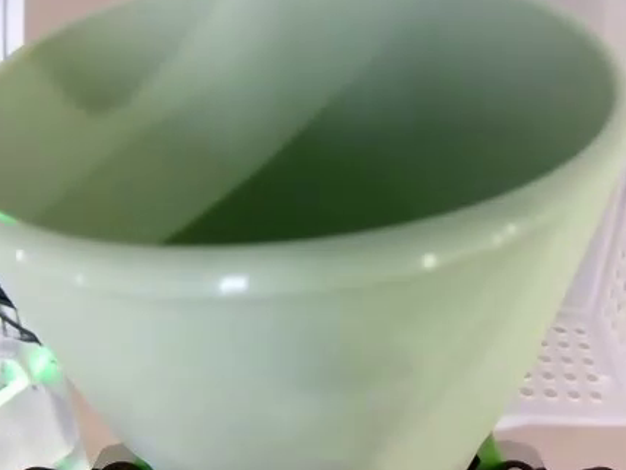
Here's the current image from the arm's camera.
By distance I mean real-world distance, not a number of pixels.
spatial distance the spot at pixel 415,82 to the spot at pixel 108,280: 8 cm
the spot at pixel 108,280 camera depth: 4 cm
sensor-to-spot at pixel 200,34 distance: 10 cm
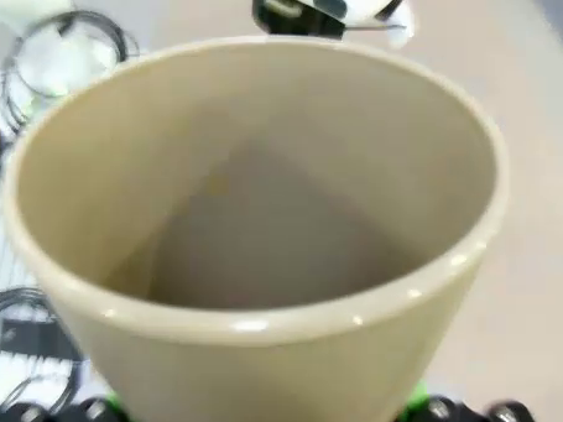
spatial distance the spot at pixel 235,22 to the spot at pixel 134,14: 161 cm
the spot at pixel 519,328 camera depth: 44 cm
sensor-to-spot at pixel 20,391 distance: 55 cm
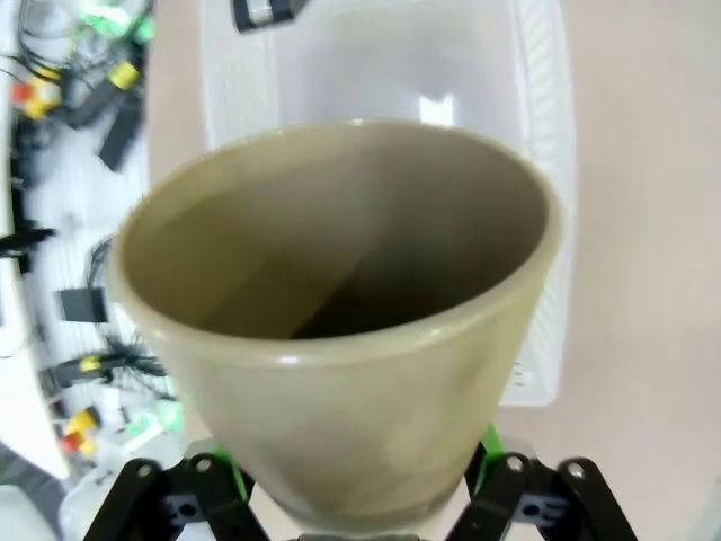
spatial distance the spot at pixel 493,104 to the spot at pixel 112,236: 58 cm
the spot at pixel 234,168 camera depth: 11 cm
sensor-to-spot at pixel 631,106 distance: 24 cm
